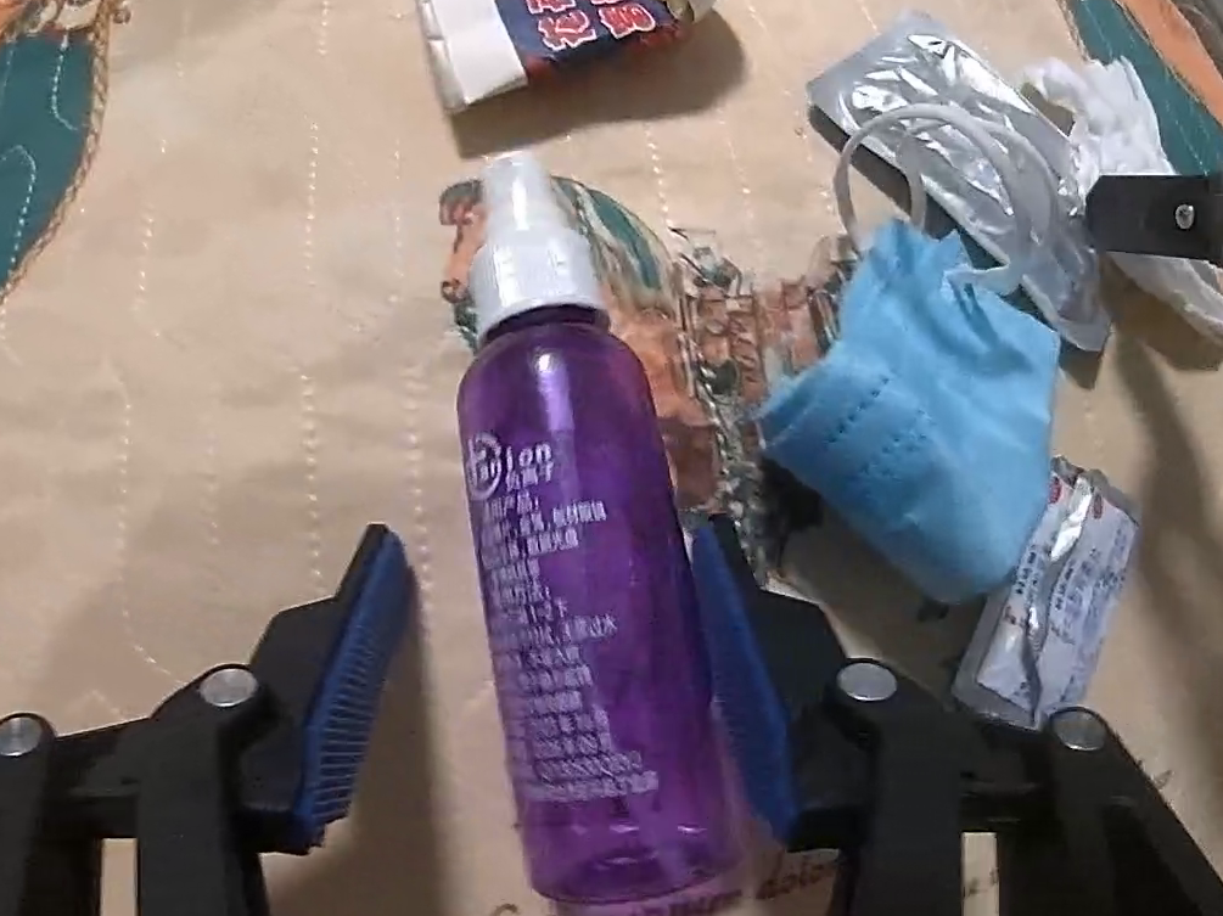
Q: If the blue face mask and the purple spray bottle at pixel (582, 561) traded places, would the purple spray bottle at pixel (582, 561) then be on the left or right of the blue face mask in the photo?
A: right
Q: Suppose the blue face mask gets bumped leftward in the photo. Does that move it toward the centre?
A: yes
